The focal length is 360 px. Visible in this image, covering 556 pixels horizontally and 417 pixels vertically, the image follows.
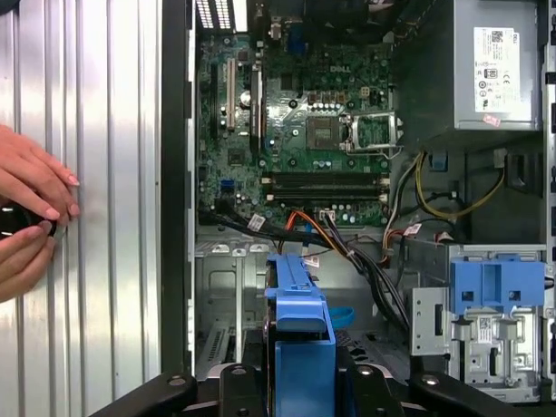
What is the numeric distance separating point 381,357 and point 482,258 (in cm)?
16.1

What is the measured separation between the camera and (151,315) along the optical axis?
46.5 centimetres

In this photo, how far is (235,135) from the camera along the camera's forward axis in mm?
454

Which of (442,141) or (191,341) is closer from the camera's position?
(191,341)

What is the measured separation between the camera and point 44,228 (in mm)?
423

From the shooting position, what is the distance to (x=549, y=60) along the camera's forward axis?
12.70 inches

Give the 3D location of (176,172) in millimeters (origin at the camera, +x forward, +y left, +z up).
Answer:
(296, 84, 30)

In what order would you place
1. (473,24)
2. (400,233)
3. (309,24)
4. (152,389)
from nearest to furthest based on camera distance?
1. (152,389)
2. (473,24)
3. (309,24)
4. (400,233)

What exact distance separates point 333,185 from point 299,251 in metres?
0.098

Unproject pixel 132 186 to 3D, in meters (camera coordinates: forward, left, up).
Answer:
(0.467, 0.190, 0.029)

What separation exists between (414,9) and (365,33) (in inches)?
2.34

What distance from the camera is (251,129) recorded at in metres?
0.388

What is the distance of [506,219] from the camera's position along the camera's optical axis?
0.388 m

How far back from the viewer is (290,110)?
0.459 metres

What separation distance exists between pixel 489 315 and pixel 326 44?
0.361 meters

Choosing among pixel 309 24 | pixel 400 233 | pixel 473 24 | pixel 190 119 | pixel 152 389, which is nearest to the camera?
pixel 152 389

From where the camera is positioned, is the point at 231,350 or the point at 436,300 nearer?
the point at 436,300

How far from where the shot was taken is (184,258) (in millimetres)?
298

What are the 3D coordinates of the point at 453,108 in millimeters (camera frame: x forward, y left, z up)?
(327, -160, 91)

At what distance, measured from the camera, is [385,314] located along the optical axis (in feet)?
1.178

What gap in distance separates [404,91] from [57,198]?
441 mm

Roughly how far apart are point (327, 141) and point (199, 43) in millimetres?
202

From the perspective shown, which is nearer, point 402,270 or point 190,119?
point 190,119
